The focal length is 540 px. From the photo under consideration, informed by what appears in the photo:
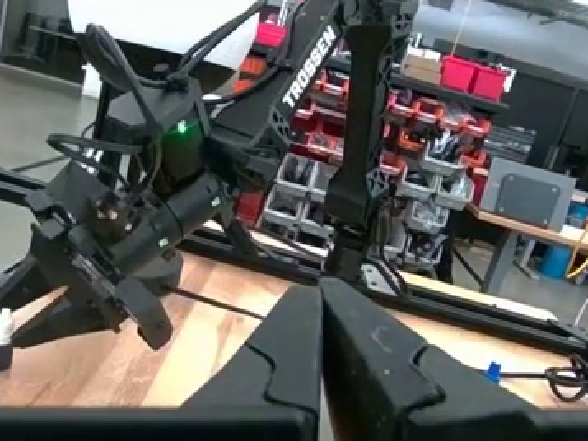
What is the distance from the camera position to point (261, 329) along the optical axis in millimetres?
81

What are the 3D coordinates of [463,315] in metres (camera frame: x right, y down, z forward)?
(0.231, 0.129, 0.750)

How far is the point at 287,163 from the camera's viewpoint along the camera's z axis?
7.623ft

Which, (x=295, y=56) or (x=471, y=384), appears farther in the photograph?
(x=295, y=56)

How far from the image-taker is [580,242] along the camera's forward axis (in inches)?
84.83

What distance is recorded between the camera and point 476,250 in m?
2.60

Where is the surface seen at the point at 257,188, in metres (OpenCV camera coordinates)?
(-0.034, -0.029, 0.488)

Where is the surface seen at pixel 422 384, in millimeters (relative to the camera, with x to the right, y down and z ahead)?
(15, 20, 66)

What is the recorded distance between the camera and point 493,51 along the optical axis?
178.87 inches

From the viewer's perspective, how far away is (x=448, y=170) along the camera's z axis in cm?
218.4

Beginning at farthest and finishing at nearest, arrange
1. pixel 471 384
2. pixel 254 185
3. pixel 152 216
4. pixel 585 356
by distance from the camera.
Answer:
1. pixel 585 356
2. pixel 254 185
3. pixel 152 216
4. pixel 471 384

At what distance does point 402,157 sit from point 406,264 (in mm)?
445

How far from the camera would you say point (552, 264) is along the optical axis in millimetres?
3506

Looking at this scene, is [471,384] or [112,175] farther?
[112,175]

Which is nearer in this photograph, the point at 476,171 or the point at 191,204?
the point at 191,204

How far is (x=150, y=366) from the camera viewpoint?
18.18 inches

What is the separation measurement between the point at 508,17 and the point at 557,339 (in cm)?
442.2

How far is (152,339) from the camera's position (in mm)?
385

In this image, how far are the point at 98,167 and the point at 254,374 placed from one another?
1.142 feet

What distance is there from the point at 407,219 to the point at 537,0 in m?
3.17

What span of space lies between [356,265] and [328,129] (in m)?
1.62

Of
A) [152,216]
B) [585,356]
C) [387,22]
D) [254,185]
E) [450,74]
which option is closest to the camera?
[152,216]

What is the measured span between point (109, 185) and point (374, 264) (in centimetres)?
44.9
